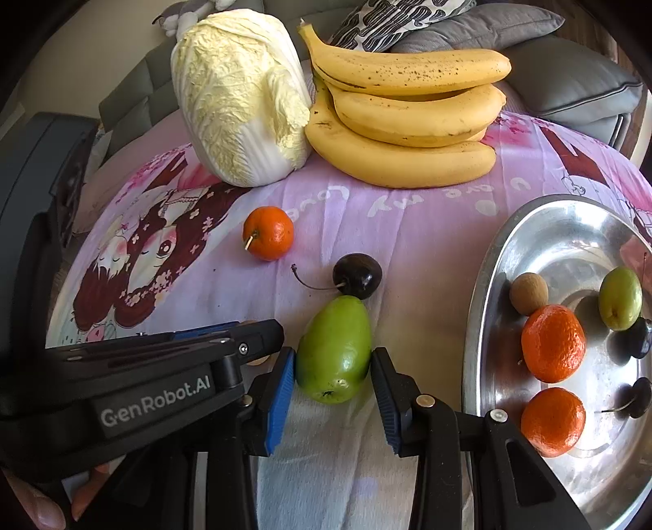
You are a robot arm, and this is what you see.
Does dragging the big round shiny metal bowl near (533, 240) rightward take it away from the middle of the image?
Yes.
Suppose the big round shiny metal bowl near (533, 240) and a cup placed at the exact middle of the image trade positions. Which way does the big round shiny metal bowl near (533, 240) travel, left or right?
Left.
